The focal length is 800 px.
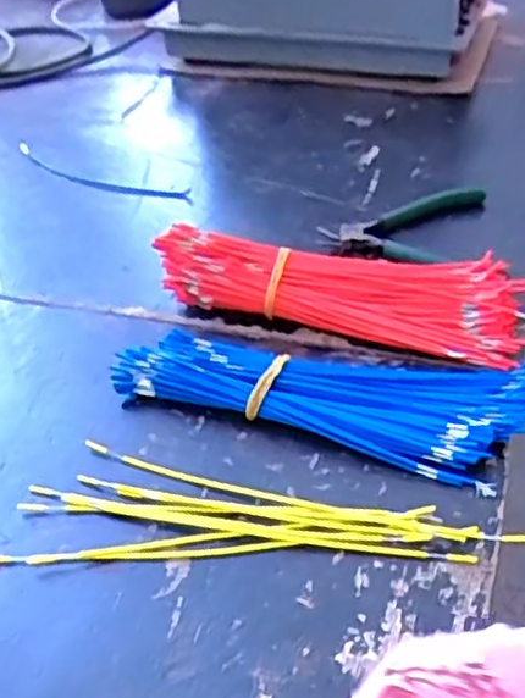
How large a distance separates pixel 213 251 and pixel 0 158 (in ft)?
1.113

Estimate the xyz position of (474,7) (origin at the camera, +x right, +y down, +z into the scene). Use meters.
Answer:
(0.234, -0.362, 0.920)

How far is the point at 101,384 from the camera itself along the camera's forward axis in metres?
0.527

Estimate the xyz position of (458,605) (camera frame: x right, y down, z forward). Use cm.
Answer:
(9.6, 12.7, 37.0)

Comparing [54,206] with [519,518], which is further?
[519,518]

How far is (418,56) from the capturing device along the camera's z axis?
0.860m

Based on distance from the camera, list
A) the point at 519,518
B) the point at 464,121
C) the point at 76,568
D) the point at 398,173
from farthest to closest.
the point at 519,518, the point at 464,121, the point at 398,173, the point at 76,568

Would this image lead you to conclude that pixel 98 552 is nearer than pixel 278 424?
Yes

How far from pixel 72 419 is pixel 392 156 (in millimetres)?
405

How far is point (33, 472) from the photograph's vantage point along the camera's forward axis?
0.476 metres

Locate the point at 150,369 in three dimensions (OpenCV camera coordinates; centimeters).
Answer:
(-6.8, 1.6, 51.4)

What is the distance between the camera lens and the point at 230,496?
44.5cm

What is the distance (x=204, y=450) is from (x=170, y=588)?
9.9 cm

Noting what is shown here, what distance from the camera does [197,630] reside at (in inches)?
14.99

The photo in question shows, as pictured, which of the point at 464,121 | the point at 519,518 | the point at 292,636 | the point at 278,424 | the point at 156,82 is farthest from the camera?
the point at 519,518

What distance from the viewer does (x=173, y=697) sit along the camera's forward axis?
35.1 cm

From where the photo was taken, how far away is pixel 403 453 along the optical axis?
45.1 cm

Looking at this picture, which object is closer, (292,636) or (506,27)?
(292,636)

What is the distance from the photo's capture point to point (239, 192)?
72.7 cm

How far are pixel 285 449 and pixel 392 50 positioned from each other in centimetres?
54.5

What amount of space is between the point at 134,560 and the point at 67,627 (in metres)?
0.049

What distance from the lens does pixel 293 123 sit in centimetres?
82.2

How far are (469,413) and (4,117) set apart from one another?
626 mm
